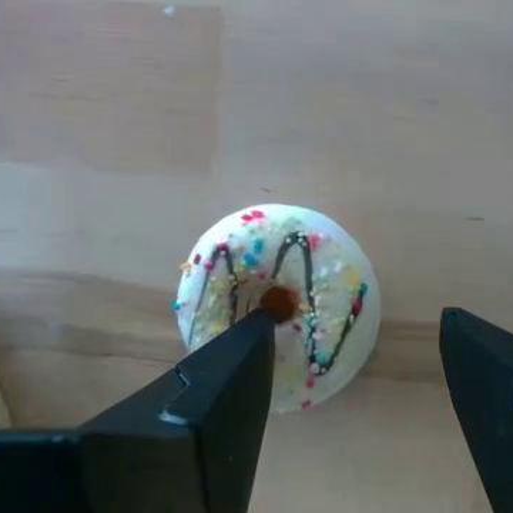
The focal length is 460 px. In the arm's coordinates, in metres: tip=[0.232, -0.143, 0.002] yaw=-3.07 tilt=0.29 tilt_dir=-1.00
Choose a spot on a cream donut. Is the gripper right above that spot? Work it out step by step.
Cream donut: at (278, 302)
Spot straight below the gripper: (368, 326)
Offset right in the image ≈ -0.022 m
Offset up in the image ≈ 0.006 m
Image right, in the arm's axes = (cos(yaw), sin(yaw)) = (cos(-3.07), sin(-3.07)) = (-0.997, -0.072)
Image up, in the arm's axes = (-sin(yaw), cos(yaw)) = (0.072, -0.997)
Move = offset right × image right + offset up × image up = -0.022 × (-0.997, -0.072) + 0.006 × (0.072, -0.997) = (0.022, -0.004) m
Goal = tip + move = (0.232, -0.143) + (0.022, -0.004) = (0.254, -0.147) m
Distance to move = √(0.022² + (-0.004)²) = 0.022 m
Lined up (within 0.02 m)? 0.022 ≥ 0.02, so no
